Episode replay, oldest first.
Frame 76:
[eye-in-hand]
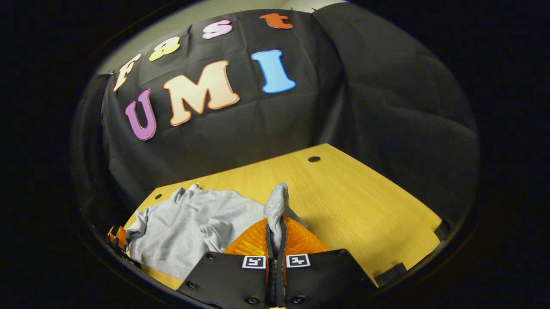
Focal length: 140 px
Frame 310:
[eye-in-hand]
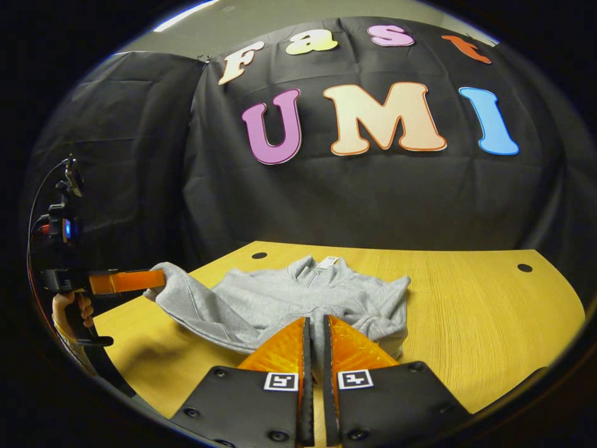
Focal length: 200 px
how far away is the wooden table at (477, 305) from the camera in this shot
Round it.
24 cm

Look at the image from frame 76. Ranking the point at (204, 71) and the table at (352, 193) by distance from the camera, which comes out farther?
the point at (204, 71)

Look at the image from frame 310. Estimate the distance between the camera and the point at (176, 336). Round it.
27 cm

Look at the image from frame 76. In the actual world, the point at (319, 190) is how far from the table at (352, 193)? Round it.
10 cm

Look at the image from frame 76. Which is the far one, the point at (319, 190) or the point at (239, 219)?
the point at (319, 190)

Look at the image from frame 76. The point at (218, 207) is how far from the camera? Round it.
39 cm

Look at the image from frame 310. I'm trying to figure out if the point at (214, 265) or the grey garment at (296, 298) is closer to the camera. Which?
the grey garment at (296, 298)

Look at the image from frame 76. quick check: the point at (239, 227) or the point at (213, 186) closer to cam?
the point at (239, 227)

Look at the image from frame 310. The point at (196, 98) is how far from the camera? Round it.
80 cm

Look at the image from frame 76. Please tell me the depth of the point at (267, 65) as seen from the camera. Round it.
53 cm

